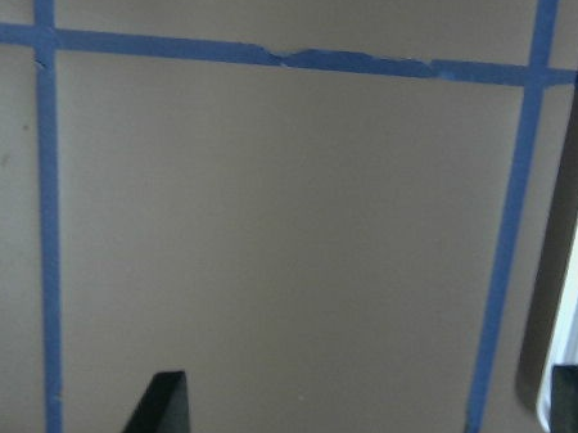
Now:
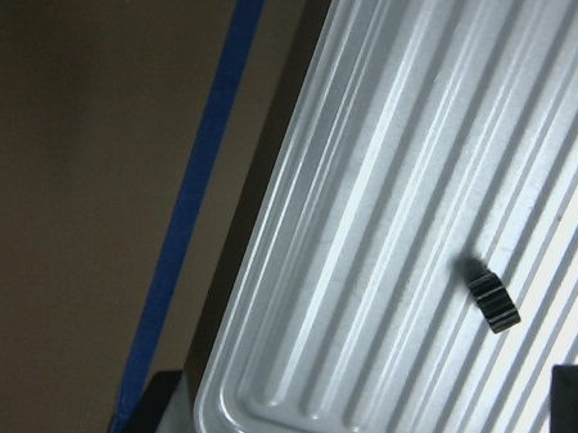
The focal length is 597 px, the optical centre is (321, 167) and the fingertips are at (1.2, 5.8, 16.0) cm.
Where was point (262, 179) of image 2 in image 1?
[563, 237]
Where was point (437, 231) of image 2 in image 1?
out of view
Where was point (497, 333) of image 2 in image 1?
out of view
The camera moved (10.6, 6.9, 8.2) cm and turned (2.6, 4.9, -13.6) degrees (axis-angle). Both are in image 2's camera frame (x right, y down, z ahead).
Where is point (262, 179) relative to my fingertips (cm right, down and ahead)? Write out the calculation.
Match in image 1: (563, 237)
Lens distortion: small
With the camera's turn undone = (563, 237) rotated by (-2.6, -4.9, 13.6) degrees = (482, 310)
Parallax in x = 482 - 262 = 220 px
Pixels from centre = 482 - 321 = 161 px
Depth = (focal length × move right - pixels from centre × move ahead) / parallax = (597 × 10.6 - 161 × 8.2) / 220 = (6328.2 - 1320.2) / 220 = 5008 / 220 = 22.8 cm
Right of the camera = (x - centre x) × depth / focal length = (262 - 321) × 22.8 / 597 = -2.3 cm
Down from the camera = (y - centre y) × depth / focal length = (179 - 167) × 22.8 / 597 = 0.5 cm
From the fingertips = (right, down, depth) - fingertips = (-2.3, 0.5, 22.8) - (1.2, 5.8, 16.0) = (-3.5, -5.3, 6.8) cm
Is that point where the fingertips would close? no
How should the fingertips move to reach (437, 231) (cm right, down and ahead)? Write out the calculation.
Match in image 1: out of view, so can't triangulate
Depth by eye ≈ 23.9 cm
Right of the camera = (x - centre x) × depth / focal length = (437 - 321) × 23.9 / 597 = 4.6 cm
Down from the camera = (y - centre y) × depth / focal length = (231 - 167) × 23.9 / 597 = 2.6 cm
From the fingertips = (right, down, depth) - fingertips = (4.6, 2.6, 23.9) - (1.2, 5.8, 16.0) = (3.4, -3.2, 7.9) cm
Is that point where the fingertips would close? no
